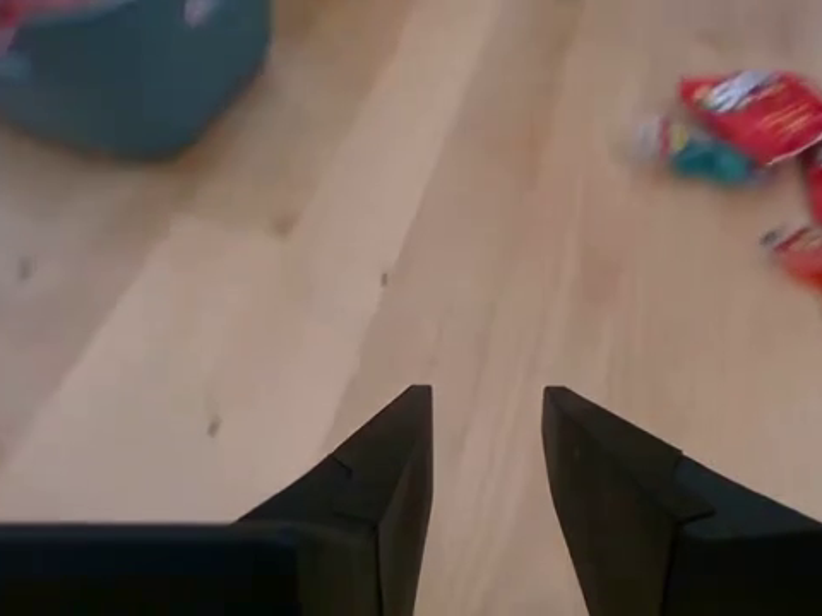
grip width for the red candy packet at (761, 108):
0.072 m
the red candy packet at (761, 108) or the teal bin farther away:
the red candy packet
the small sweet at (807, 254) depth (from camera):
0.260 m
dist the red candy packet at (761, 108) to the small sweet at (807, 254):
0.080 m
